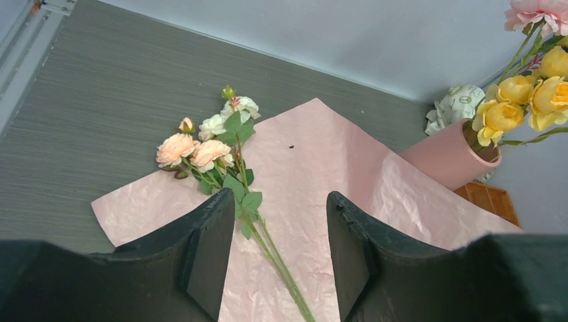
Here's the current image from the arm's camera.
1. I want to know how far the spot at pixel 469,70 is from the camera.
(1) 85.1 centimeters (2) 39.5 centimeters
1
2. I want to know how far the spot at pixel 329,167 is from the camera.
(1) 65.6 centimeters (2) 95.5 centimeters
1
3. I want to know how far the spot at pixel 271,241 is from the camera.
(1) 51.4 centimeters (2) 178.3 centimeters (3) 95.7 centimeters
1
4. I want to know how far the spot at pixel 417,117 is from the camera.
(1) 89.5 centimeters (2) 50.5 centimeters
1
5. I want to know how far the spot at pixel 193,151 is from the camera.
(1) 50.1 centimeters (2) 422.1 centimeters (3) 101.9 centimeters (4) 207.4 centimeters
1
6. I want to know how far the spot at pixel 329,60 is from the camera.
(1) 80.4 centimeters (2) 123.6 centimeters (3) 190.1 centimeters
1
